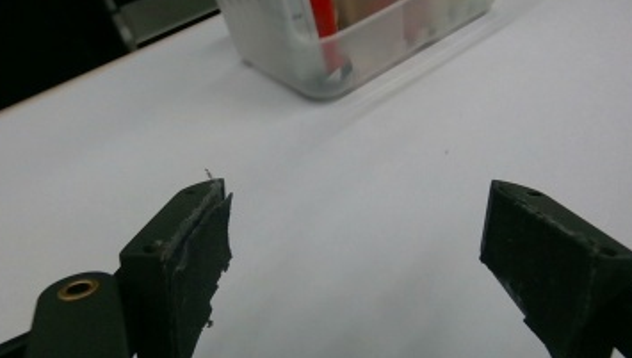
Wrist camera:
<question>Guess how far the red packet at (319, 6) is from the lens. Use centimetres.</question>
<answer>23.9 cm</answer>
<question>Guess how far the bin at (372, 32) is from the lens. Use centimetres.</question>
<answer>25.8 cm</answer>
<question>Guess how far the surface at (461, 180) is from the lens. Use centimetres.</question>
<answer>21.2 cm</answer>
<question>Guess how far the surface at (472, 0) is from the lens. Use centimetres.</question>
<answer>31.9 cm</answer>
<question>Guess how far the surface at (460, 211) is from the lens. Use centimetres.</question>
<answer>19.8 cm</answer>
